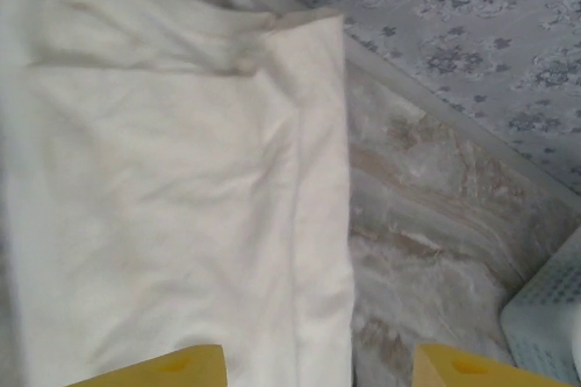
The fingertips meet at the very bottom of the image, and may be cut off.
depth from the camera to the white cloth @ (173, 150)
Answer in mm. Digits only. 290
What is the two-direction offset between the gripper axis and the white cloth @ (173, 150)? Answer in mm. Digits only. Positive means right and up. [-92, -26]
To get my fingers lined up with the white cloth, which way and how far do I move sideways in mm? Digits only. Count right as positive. -92
